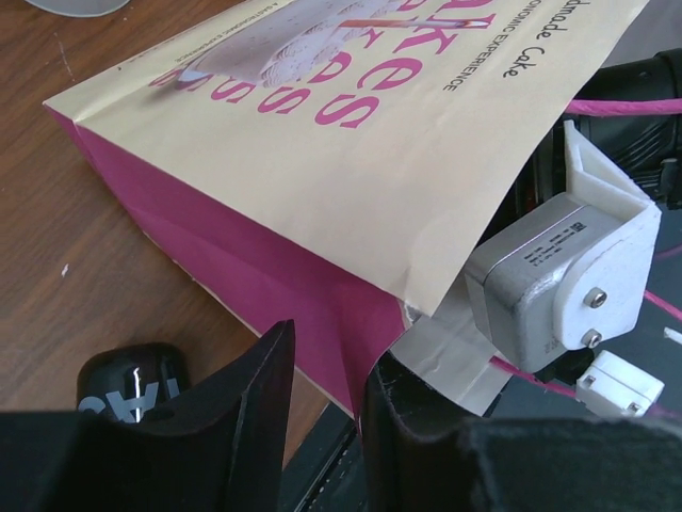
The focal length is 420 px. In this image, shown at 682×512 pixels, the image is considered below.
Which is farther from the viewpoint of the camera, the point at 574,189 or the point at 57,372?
the point at 57,372

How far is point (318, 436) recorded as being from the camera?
354 millimetres

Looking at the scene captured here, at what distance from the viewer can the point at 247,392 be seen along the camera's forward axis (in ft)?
0.276

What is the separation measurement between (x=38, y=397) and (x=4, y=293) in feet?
0.247

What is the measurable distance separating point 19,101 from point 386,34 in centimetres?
28.6

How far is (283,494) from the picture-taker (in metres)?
0.339

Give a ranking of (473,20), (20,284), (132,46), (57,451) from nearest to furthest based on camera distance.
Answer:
(57,451), (473,20), (20,284), (132,46)

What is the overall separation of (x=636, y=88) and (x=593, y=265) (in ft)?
0.299

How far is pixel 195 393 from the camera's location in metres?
0.084

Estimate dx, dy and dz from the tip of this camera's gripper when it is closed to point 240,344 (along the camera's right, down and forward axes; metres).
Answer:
(-0.080, 0.045, 0.191)

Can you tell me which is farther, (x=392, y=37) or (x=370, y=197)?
(x=392, y=37)

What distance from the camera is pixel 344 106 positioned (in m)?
0.140

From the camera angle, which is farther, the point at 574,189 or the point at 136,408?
the point at 136,408

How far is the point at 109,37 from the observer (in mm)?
328

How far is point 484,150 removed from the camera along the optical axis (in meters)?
0.108

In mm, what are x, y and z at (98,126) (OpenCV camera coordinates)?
(-122, -65, 200)

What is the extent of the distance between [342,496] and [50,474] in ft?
1.225

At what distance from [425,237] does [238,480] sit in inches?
2.47

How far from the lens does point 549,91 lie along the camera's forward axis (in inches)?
4.62

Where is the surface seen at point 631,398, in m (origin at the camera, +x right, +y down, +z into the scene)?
(0.083, 0.041, 0.120)

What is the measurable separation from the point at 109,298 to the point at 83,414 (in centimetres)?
31.5

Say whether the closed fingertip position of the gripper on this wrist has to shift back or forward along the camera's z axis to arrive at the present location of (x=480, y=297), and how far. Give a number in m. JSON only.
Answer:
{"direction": "back", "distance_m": 0.025}

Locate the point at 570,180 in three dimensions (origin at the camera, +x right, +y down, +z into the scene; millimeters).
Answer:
(69, -24, 127)

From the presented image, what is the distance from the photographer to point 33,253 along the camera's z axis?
29.2 centimetres

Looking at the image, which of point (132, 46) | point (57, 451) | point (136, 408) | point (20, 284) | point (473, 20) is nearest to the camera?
point (57, 451)

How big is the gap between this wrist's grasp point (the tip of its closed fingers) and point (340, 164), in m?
0.059

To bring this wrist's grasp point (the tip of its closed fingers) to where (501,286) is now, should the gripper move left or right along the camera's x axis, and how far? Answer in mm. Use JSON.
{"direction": "right", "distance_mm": 50}
